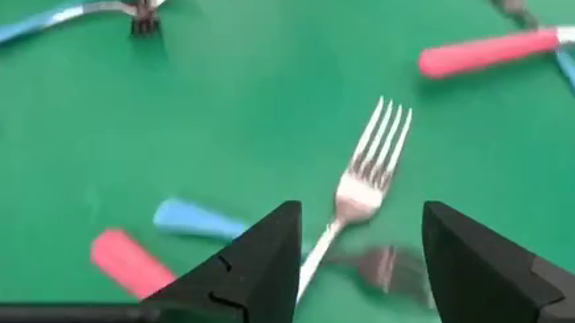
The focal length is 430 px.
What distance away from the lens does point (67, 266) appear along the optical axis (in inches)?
9.77

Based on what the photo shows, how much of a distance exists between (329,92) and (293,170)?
64 millimetres

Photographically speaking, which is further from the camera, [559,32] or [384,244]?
[559,32]

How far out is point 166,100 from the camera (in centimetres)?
30.4

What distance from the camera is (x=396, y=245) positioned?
0.738ft

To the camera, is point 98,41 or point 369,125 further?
point 98,41

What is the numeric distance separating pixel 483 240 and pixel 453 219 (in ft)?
0.039

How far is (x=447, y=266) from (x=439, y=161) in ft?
0.571

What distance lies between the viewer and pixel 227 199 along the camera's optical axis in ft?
0.839

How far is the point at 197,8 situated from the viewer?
355mm

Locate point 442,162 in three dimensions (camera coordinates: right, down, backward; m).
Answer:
(0.092, 0.001, -0.247)

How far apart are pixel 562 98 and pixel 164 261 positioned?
26.2 cm

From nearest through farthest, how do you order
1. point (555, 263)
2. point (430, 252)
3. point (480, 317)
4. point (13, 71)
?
point (480, 317) < point (430, 252) < point (555, 263) < point (13, 71)

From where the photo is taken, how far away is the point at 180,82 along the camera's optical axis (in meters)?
0.312

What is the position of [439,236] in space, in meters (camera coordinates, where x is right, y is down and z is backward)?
(0.032, 0.016, -0.089)

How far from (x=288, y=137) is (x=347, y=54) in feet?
0.267

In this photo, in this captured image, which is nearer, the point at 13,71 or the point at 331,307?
the point at 331,307

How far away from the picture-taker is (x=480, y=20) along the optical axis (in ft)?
0.997

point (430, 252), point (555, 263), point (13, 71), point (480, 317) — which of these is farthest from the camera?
point (13, 71)

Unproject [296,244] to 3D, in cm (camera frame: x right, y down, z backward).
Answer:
(0.2, 1.8, -9.3)

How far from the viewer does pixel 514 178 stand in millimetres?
235

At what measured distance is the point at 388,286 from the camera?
203mm

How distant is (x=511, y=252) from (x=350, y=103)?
214 millimetres
